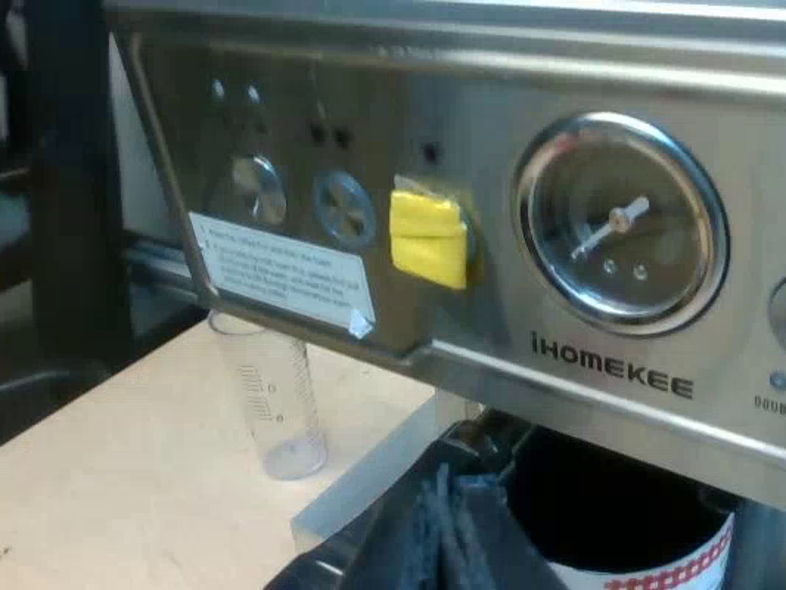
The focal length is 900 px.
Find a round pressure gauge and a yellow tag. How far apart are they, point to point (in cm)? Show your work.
Round pressure gauge: pixel (618, 220), depth ≈ 16.7 cm
Yellow tag: pixel (426, 236), depth ≈ 19.5 cm
Difference across the image ≈ 3.5 cm
Depth difference = 19.5 - 16.7 = 2.8 cm
Straight-line distance = √(difference across the image² + depth difference²) = √(3.5² + 2.8²) = 4.5 cm
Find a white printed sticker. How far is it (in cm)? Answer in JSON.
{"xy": [282, 273], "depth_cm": 23.7}
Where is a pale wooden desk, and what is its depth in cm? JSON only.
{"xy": [74, 516], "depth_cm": 56.1}
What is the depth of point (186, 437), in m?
0.62
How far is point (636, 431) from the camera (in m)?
0.19
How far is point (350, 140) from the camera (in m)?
0.20
